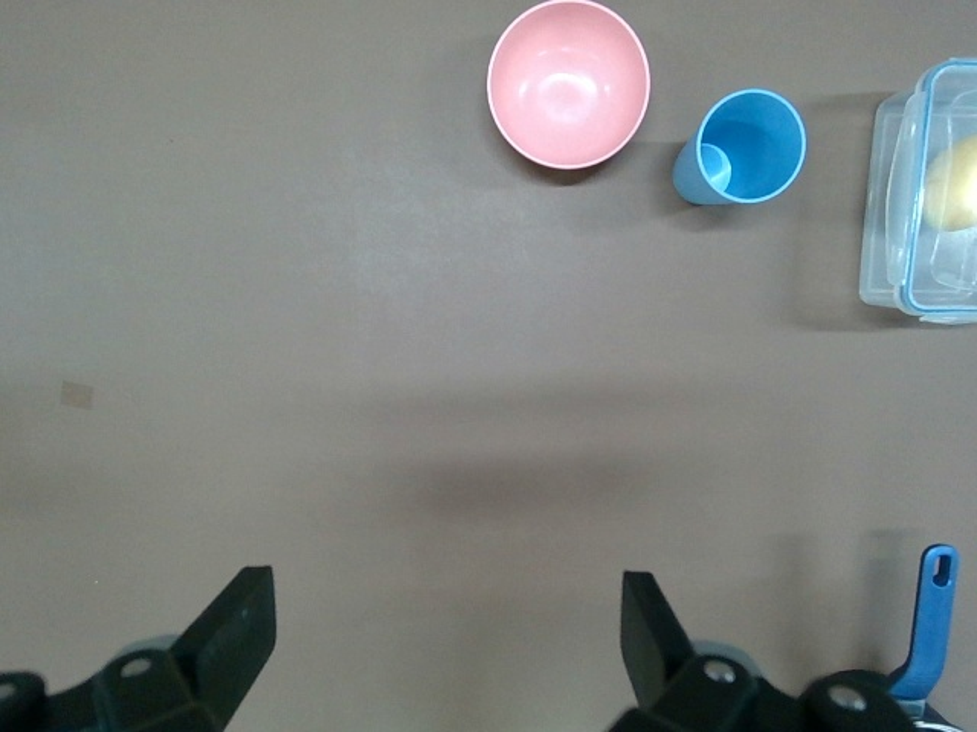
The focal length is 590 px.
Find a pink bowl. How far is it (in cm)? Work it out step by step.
Location: (568, 67)
Edge pixels: (487, 84), (649, 84)
Size in the image = 649 - 487 = 162 px
Actual size ≈ 13.6 cm
Distance = focal length · actual size / size in the image = 590 · 13.6 / 162 = 49.5 cm
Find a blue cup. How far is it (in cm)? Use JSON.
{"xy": [744, 153], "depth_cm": 52.0}
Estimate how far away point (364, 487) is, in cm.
58.6
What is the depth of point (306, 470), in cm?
58.3
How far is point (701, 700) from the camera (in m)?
0.097
